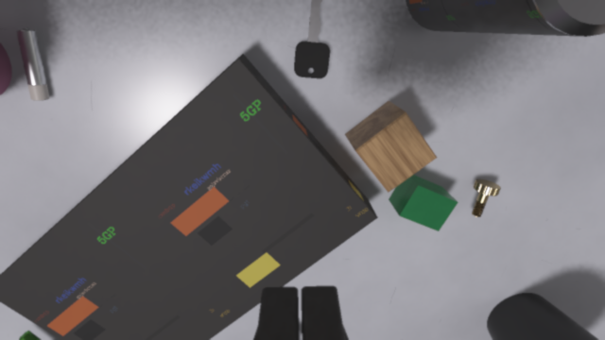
From the viewpoint of this photo, the bolt at [484, 193] is 283 millimeters away.
The battery at [33, 64] lies at a distance from the bolt at [484, 193] of about 334 millimeters.
The 3D distance between pixel [318, 85] and the box at [192, 224] comes to 135 millimeters.
The real-world distance between the block at [423, 202] and the cube at [390, 145] is approximately 61 millimeters.
Between pixel [113, 306] and the cube at [390, 145], the nearer to the camera turns out to be the cube at [390, 145].
Taking depth into account, pixel [105, 195] and the key at [312, 49] are 173 millimeters apart.
The image puts the block at [423, 202] at a depth of 269 millimeters.
The scene depth at the key at [312, 49] is 246 millimeters.
